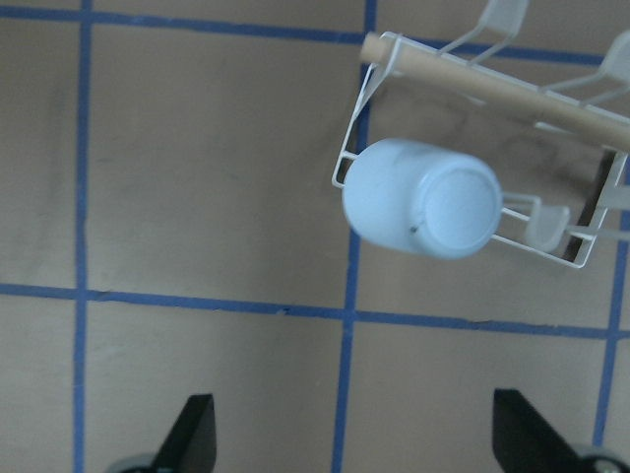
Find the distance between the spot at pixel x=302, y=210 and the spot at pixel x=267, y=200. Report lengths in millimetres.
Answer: 32 millimetres.
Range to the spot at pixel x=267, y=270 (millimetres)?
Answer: 400 millimetres.
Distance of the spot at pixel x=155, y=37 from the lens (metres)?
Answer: 0.380 metres.
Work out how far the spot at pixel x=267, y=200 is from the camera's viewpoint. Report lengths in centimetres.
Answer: 39.4 centimetres.
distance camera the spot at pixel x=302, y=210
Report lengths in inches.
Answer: 15.6 inches.
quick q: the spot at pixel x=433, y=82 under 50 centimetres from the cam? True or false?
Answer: True.
